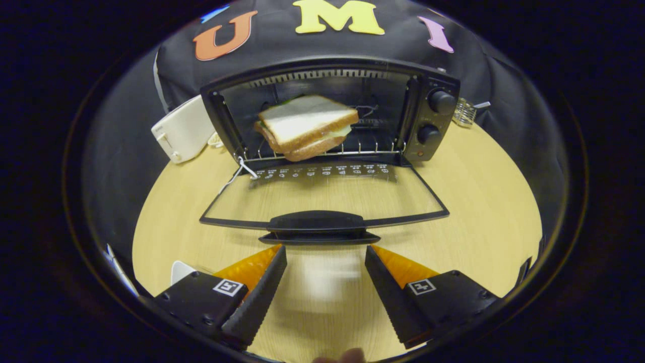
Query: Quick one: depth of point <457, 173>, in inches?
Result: It's 9.3 inches away.
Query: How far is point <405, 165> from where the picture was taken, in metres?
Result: I'd estimate 0.241 metres.
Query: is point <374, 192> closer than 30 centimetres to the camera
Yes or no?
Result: Yes
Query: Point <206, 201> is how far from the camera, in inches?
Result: The camera is 8.7 inches from point <206, 201>.
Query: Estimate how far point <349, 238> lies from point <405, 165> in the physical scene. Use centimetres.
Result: Just about 16.9 centimetres.
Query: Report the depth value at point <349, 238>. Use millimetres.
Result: Around 149 millimetres.
